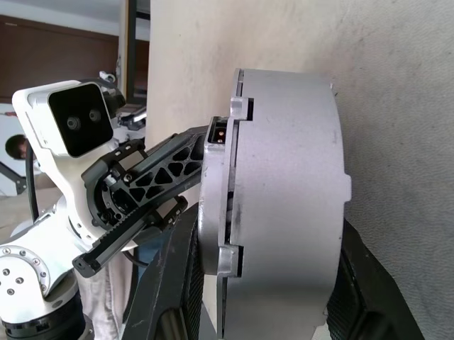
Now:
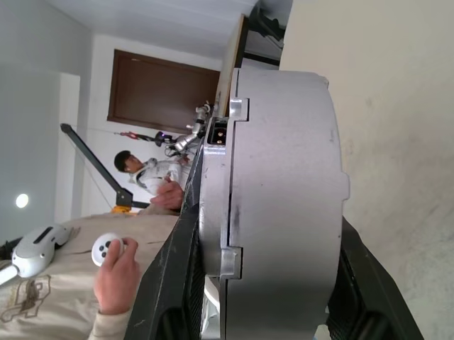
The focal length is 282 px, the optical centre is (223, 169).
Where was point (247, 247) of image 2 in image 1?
moved
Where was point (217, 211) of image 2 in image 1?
moved
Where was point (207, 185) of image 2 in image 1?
moved
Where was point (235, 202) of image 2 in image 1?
moved
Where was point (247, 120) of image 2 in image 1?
moved
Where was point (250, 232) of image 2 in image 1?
moved
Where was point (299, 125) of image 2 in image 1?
moved
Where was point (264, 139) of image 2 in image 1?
moved
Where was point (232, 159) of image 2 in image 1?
moved
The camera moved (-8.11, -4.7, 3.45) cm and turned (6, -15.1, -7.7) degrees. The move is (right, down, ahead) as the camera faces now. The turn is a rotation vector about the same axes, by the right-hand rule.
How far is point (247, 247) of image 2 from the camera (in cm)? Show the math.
Same point in image 1: it moved, so can't triangulate
Depth ~ 6.3 cm
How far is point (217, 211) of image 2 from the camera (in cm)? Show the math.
Same point in image 1: it moved, so can't triangulate
Depth ~ 7.1 cm
